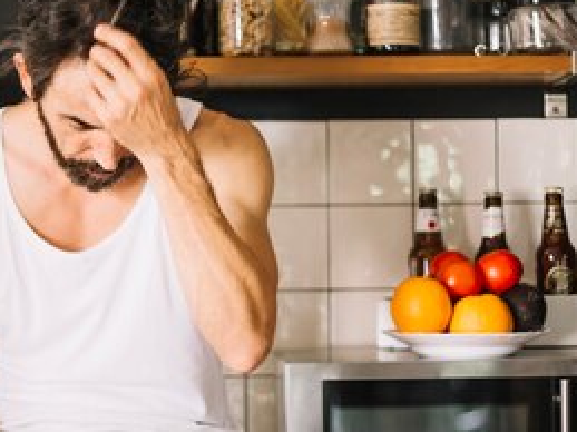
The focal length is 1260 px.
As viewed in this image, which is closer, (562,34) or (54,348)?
(54,348)

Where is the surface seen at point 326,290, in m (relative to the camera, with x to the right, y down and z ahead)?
(0.07, 0.13, 2.26)

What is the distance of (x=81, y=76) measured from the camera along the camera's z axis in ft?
4.74

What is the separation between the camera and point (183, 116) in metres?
1.69

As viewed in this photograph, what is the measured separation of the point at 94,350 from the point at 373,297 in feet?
2.50

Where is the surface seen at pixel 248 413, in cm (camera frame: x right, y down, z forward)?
(-7, 35, 224)

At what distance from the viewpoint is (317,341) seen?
7.41 feet

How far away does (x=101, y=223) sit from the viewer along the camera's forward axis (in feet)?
5.44

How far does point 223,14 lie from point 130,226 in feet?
1.87

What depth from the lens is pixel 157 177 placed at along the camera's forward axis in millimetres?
1467

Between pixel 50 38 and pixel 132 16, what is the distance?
10 cm

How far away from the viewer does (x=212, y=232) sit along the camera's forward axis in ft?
4.93

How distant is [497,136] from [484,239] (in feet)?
0.74

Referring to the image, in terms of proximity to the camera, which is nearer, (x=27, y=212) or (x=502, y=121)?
(x=27, y=212)

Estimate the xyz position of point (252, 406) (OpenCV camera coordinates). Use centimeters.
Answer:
(-6, 34, 224)

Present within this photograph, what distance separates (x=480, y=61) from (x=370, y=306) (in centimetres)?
48

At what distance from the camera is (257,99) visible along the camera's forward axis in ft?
7.41

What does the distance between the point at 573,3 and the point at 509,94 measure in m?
0.21

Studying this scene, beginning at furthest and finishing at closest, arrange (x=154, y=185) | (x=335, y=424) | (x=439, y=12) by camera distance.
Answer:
(x=439, y=12), (x=335, y=424), (x=154, y=185)

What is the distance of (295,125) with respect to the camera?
2.26 metres

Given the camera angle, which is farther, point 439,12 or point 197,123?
point 439,12

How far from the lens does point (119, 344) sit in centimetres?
162

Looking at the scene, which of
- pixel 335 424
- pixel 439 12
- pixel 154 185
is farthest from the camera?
pixel 439 12
